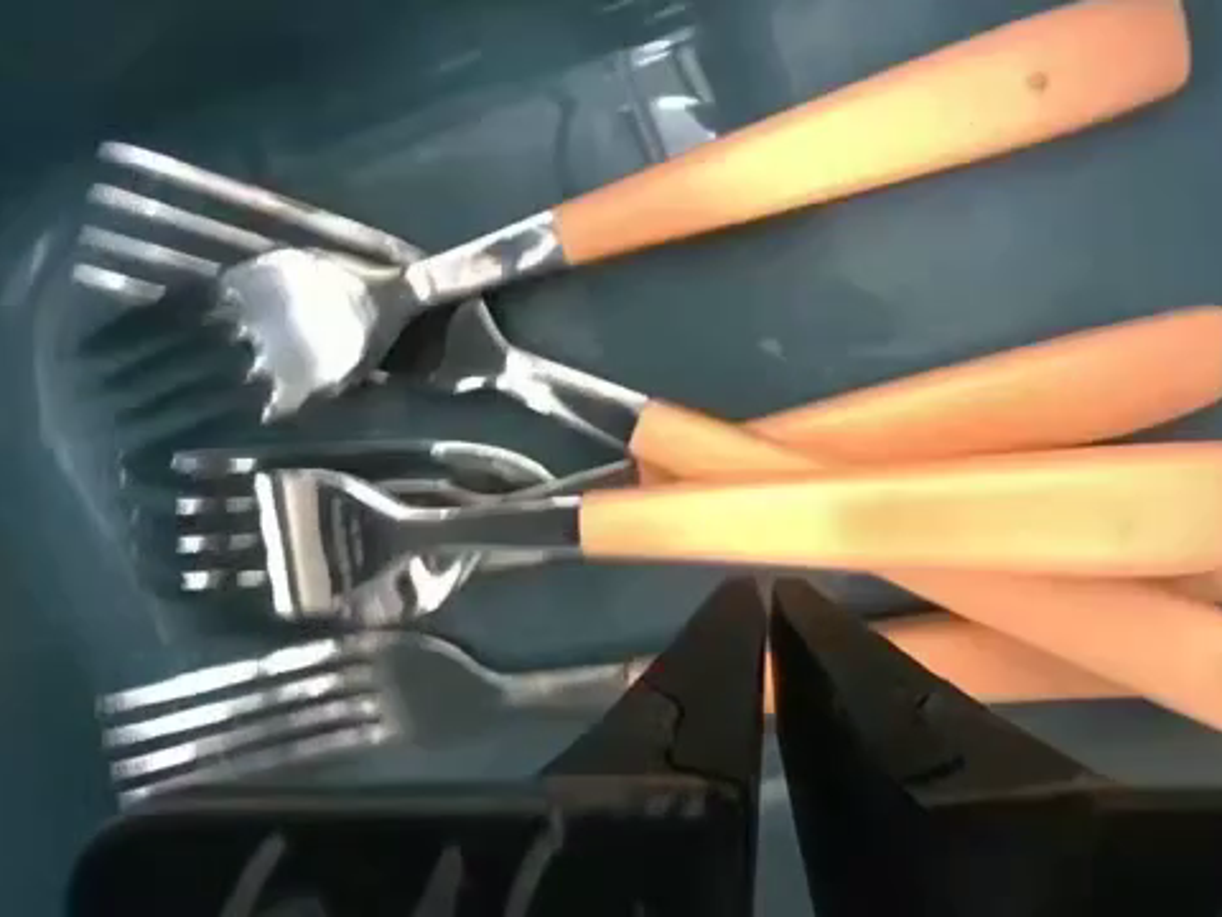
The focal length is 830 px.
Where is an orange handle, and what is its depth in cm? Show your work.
Pixel: (1083, 62)
Endpoints: (858, 85), (890, 181)
Size in pixels = √((890 - 858)² + (181 - 85)²) = 101 px
Real size ≈ 1.6 cm
Depth = focal length · real size / size in pixels = 830 · 1.6 / 101 = 13.1 cm
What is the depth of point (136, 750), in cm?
15.9
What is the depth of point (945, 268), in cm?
14.9
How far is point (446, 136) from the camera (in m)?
0.139
